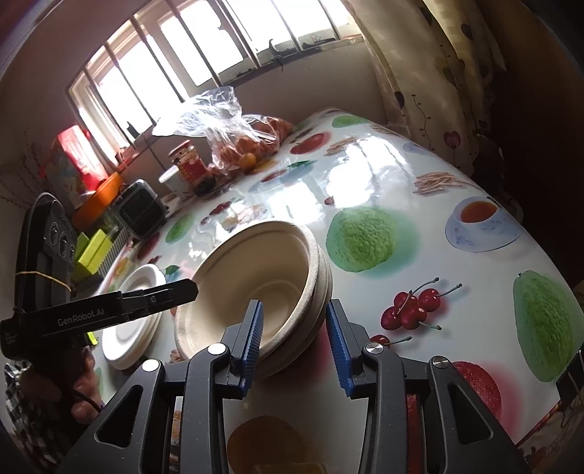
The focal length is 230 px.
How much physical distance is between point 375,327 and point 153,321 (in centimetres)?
25.4

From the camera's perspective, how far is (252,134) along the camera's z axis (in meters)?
0.464

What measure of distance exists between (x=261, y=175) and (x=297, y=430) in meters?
0.420

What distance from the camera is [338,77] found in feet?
1.804

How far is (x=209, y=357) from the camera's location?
0.073m

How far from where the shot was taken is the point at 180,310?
0.167 meters

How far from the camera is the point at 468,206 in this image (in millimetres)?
167

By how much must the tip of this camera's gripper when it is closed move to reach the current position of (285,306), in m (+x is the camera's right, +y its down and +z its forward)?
(-0.006, 0.009, 0.045)

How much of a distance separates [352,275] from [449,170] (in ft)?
0.597

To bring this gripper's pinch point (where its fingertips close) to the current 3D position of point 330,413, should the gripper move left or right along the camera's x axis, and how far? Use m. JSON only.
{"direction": "right", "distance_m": 0.025}

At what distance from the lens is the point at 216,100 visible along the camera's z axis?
0.464m

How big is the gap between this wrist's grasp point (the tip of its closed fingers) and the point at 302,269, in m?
0.045

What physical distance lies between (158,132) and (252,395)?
624mm

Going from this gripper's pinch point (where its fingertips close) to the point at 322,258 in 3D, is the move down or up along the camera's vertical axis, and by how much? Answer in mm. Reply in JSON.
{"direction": "up", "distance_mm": 30}

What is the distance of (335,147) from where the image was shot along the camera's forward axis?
0.375m

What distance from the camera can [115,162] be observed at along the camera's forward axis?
68.6 cm

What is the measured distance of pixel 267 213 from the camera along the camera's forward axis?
0.319 metres

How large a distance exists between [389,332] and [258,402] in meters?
0.113

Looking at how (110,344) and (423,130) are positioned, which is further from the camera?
(423,130)

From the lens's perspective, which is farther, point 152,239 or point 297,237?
point 152,239

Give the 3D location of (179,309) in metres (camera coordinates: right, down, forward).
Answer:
(-0.094, 0.051, 0.167)

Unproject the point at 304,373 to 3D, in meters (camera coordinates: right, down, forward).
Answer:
(0.009, 0.093, 0.148)

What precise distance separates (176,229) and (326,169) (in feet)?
1.093

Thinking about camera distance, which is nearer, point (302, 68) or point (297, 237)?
point (297, 237)

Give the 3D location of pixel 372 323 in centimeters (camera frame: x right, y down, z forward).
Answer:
(6.0, 5.7, 15.4)

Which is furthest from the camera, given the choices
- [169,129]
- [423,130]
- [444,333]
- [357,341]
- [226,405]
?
[169,129]

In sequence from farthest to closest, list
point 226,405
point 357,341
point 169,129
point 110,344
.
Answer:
point 169,129 > point 110,344 > point 226,405 > point 357,341
